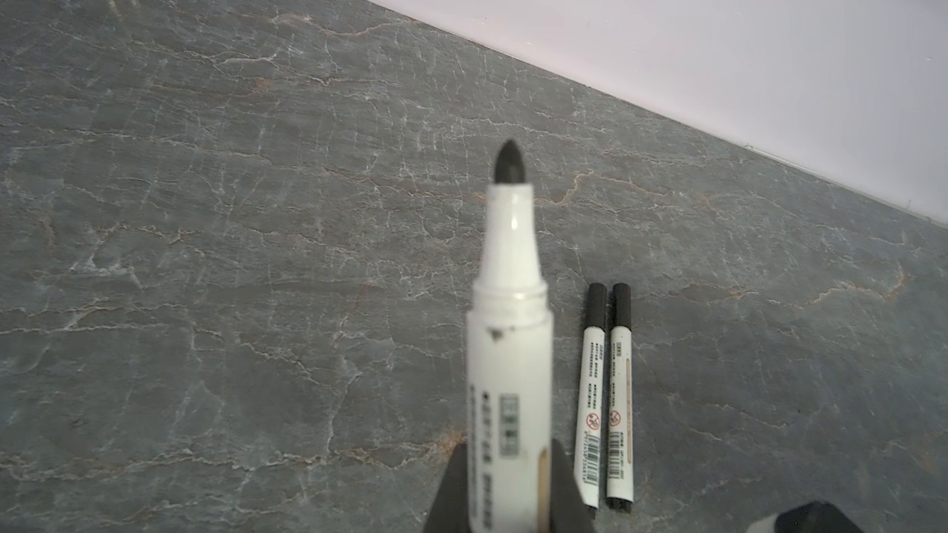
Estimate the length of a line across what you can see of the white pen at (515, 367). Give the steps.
True span ≈ 1.3 cm
Edge pixels: (467, 367), (552, 368)
Apparent span = √((552 - 467)² + (368 - 367)²) = 85 px
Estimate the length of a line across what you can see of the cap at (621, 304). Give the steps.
True span ≈ 3.1 cm
Edge pixels: (621, 283), (621, 326)
Apparent span = 326 - 283 = 43 px
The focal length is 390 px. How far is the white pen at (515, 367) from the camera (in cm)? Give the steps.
Distance from the camera = focal length × true span / apparent span = 390 × 1.3 / 85 = 6.0 cm
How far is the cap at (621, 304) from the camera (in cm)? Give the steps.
Distance from the camera = focal length × true span / apparent span = 390 × 3.1 / 43 = 28.1 cm
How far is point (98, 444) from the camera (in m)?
0.173
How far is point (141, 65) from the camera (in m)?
0.279
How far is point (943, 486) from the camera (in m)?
0.297
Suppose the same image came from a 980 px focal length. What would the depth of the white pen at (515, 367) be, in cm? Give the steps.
Distance from the camera = focal length × true span / apparent span = 980 × 1.3 / 85 = 15.0 cm
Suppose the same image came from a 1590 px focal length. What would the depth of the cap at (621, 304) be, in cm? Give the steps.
Distance from the camera = focal length × true span / apparent span = 1590 × 3.1 / 43 = 114.6 cm
